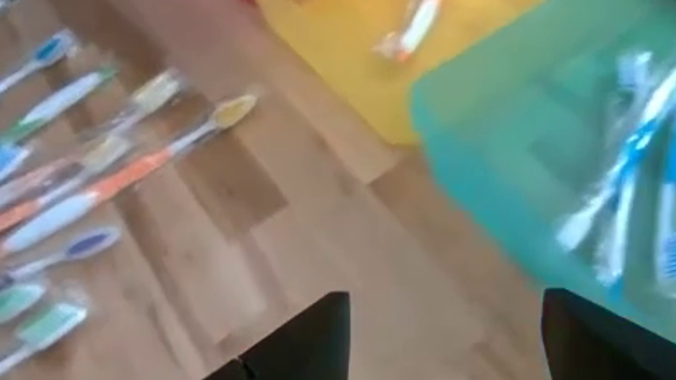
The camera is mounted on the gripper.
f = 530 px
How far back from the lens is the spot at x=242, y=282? 30.9 centimeters.
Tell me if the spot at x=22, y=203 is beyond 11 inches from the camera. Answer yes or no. Yes.
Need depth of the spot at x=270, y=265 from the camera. 31.1 centimeters.
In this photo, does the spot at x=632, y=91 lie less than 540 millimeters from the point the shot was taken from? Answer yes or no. Yes.
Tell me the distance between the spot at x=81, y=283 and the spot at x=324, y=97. 18.9 centimeters.
